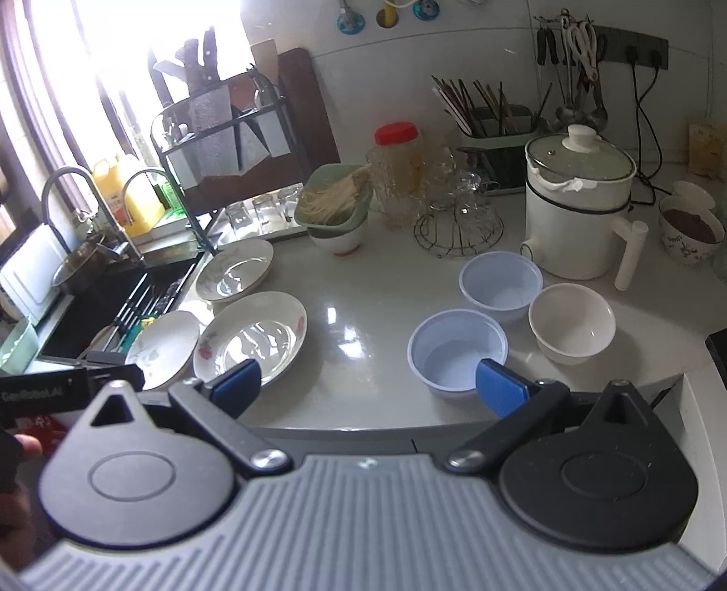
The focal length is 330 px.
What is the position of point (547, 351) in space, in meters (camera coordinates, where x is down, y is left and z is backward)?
(0.088, -0.218, -0.364)

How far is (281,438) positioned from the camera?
39.0 cm

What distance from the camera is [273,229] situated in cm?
76.3

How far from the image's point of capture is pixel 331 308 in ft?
1.804

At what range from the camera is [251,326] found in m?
0.551

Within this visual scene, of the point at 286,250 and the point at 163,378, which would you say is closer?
the point at 163,378

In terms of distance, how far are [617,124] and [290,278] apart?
871 mm

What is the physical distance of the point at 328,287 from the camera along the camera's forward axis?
59.1 cm

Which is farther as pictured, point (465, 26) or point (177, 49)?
point (465, 26)

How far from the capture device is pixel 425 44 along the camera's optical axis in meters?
0.575

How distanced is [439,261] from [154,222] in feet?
3.100

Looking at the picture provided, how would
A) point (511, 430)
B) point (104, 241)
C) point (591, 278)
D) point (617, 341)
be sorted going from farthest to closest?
point (104, 241), point (591, 278), point (617, 341), point (511, 430)

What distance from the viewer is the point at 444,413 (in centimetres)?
37.3

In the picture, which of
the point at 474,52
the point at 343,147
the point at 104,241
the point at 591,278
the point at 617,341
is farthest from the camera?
the point at 104,241

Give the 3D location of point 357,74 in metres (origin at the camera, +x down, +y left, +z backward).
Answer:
(-0.442, 0.025, -0.630)

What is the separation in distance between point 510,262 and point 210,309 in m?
0.559

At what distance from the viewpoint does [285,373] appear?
469 mm

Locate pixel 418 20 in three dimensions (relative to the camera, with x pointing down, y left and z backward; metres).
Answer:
(-0.536, -0.102, -0.540)

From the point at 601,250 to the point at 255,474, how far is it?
517 millimetres

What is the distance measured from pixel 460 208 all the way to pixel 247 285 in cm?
43.3

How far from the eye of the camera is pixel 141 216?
90.1 cm

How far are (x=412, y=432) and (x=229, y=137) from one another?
60.4 cm

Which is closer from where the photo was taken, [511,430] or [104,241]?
[511,430]
